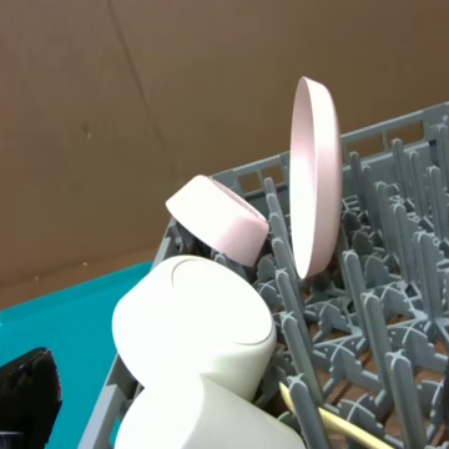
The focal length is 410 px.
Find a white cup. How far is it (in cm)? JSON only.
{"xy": [193, 326], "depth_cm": 25.1}
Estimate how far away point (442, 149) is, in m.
0.500
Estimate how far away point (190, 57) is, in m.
0.538
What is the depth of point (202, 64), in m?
0.540
